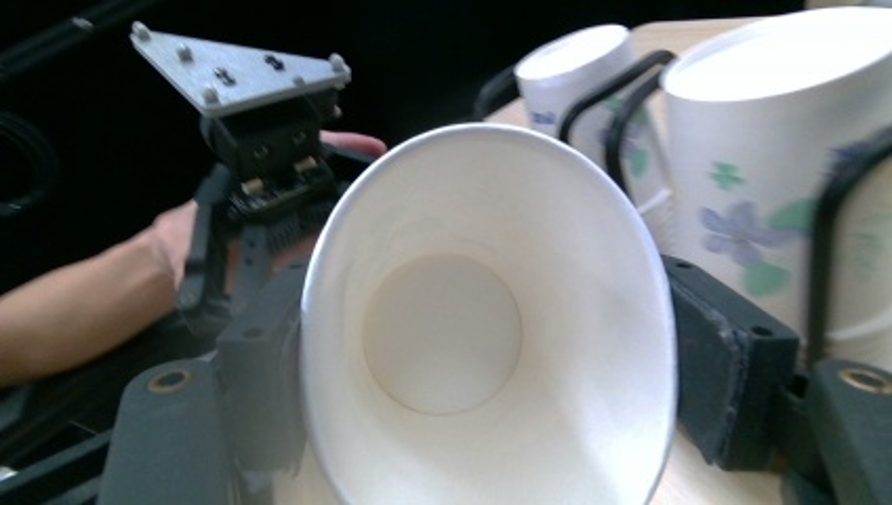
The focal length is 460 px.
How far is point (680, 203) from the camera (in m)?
0.146
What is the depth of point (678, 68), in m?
0.143
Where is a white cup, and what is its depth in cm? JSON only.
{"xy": [487, 346], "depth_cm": 13.3}
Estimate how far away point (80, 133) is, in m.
0.840
